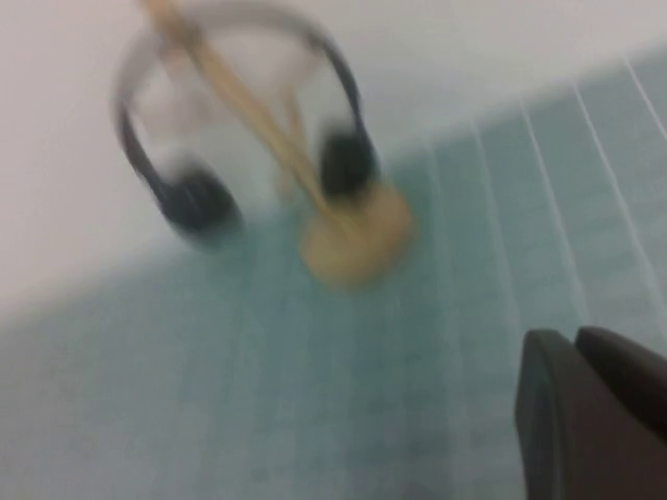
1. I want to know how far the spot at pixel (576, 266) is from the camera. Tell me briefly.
About 17.1 inches.
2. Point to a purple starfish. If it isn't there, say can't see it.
can't see it
